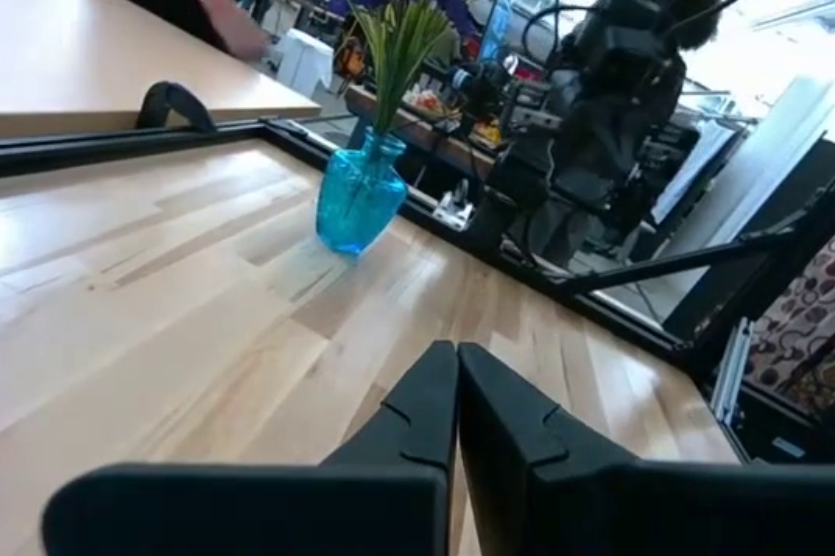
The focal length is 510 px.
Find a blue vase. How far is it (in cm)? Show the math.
Position in the image: (365, 192)
Endpoints: (341, 251), (382, 137)
Size in the image = √((382 - 341)² + (251 - 137)²) = 121 px
True size ≈ 12.5 cm
Depth = focal length × true size / size in the image = 510 × 12.5 / 121 = 52.7 cm
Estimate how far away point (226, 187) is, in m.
0.548
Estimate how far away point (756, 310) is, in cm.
69.7
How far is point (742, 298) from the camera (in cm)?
69.6
